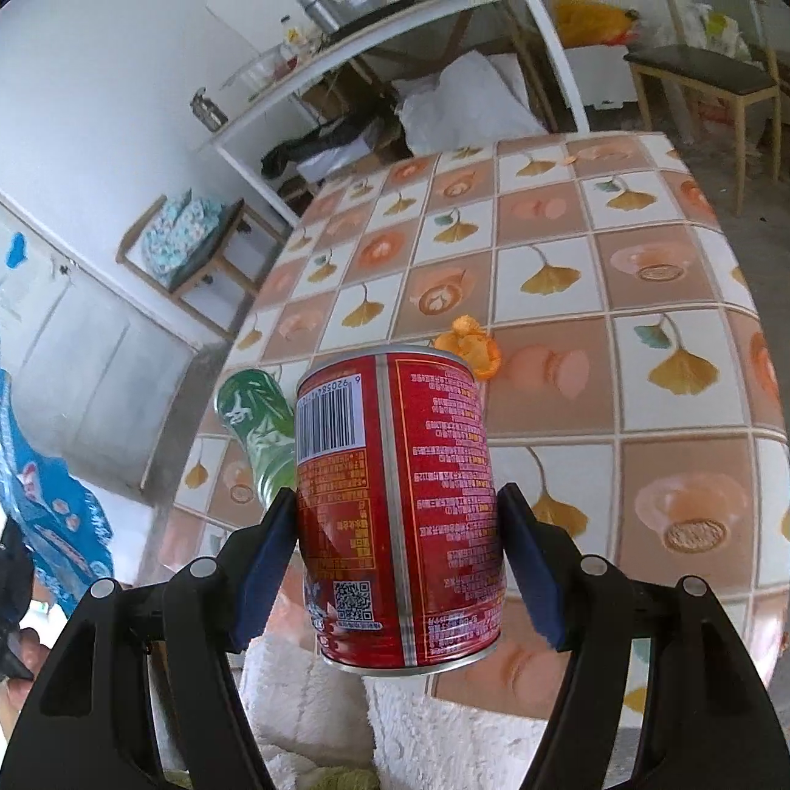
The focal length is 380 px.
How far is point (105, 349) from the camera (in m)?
1.373
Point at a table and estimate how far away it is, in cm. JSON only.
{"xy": [698, 487], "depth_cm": 16.0}
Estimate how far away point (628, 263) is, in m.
0.250
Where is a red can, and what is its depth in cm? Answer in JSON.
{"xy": [400, 517], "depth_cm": 8.8}
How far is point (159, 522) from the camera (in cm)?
132.4
